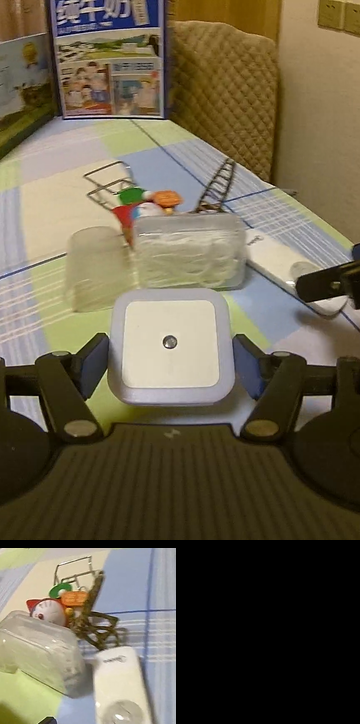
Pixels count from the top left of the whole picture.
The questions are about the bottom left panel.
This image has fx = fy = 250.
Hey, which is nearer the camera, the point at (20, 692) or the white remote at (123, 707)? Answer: the white remote at (123, 707)
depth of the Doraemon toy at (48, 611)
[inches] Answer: 10 inches
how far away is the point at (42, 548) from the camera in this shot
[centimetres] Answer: 51 centimetres
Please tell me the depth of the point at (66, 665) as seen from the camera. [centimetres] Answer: 21 centimetres
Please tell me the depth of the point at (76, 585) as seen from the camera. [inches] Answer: 14 inches
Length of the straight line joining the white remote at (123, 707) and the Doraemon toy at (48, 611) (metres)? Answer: 0.13 metres
